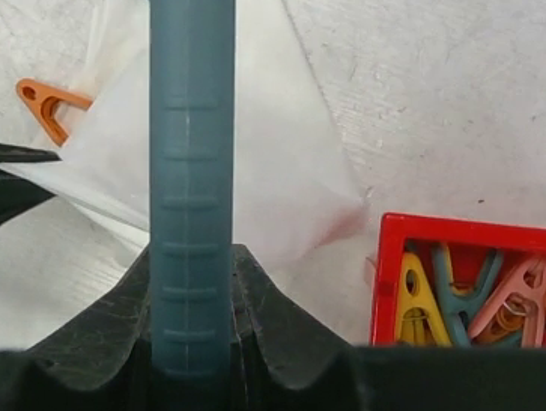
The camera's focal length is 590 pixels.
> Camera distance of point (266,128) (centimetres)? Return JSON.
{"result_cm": 35.9}
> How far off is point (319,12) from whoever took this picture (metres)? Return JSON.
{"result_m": 0.355}
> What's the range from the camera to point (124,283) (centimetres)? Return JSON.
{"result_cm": 10.7}
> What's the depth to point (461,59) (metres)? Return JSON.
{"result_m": 0.349}
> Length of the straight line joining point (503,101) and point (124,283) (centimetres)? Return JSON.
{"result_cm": 29.5}
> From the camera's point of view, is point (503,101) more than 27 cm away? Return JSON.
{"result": true}
